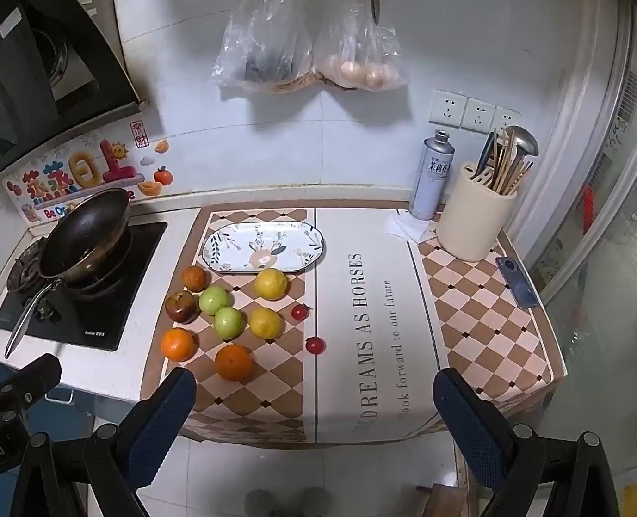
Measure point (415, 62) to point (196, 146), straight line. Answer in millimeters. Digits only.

565

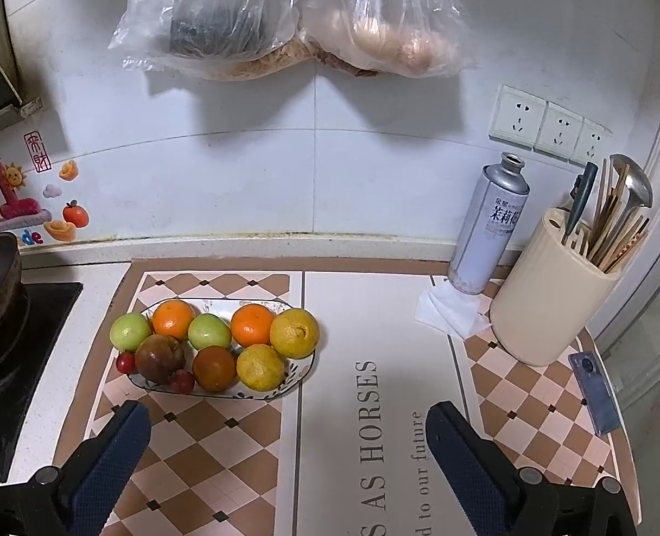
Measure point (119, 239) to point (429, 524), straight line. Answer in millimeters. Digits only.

675

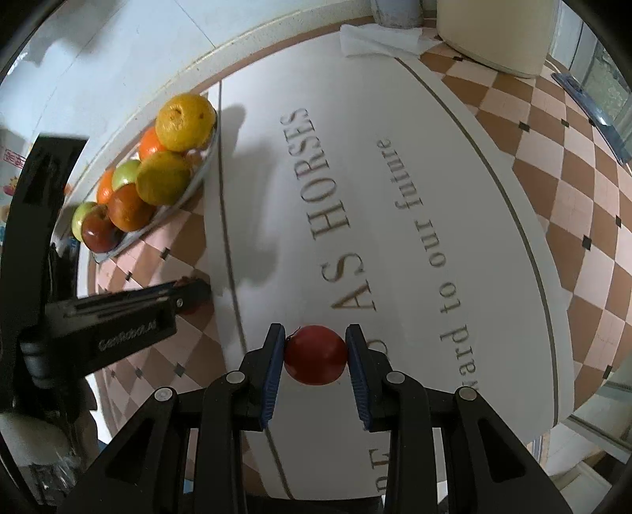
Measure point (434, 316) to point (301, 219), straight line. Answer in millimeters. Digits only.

116

